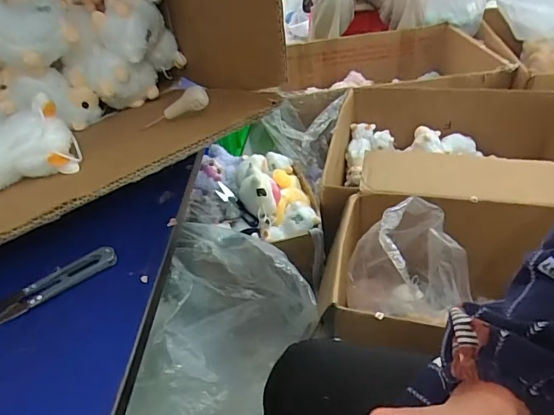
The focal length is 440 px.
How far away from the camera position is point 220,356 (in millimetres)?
784

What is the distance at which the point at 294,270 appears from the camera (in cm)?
70.6

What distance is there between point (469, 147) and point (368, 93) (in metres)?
0.309

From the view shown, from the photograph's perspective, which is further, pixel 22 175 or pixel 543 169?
pixel 543 169

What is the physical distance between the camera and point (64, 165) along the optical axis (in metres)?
0.375

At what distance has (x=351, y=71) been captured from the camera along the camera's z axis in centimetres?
164.0

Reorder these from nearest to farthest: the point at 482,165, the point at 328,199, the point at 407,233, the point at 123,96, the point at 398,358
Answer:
1. the point at 398,358
2. the point at 123,96
3. the point at 407,233
4. the point at 328,199
5. the point at 482,165

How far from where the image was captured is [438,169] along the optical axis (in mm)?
928

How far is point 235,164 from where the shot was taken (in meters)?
0.955

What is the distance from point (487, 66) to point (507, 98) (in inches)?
22.04

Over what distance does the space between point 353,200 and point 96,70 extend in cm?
50.4

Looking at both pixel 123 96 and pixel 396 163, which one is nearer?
pixel 123 96

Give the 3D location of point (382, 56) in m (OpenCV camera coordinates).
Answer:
(0.385, -0.552, 1.643)

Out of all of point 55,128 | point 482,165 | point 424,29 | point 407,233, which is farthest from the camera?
point 424,29

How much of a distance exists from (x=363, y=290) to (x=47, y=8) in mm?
697

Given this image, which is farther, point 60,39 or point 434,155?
point 434,155

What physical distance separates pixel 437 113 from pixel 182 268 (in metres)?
0.829

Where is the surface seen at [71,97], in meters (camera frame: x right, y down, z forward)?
(-0.241, -0.129, 0.511)

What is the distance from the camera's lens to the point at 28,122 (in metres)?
0.365

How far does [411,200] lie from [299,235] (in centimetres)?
21.8

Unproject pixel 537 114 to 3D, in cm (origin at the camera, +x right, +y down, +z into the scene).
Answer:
(65.2, -23.2, 113.7)

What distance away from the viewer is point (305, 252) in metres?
0.833

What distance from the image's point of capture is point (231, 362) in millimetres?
795
